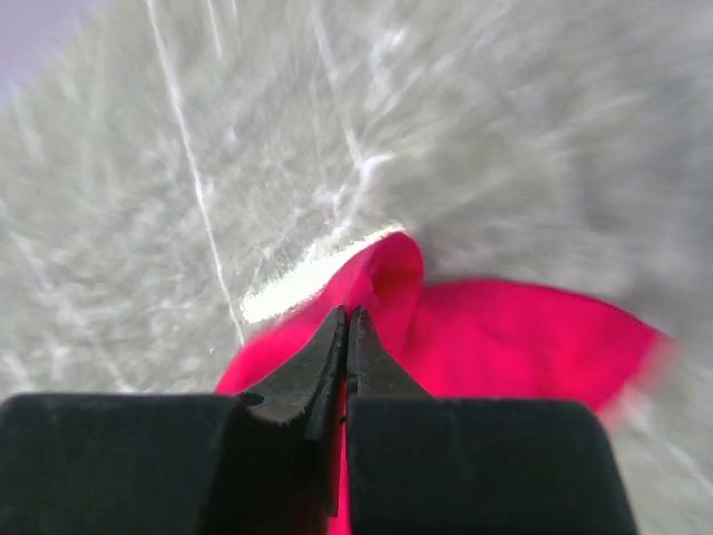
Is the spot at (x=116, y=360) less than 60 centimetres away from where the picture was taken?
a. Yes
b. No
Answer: a
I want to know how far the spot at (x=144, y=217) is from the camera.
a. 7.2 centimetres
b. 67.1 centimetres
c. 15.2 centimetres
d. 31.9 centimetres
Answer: d
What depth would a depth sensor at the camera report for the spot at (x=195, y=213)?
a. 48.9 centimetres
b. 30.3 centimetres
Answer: b
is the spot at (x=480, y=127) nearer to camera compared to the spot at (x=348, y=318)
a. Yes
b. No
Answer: b
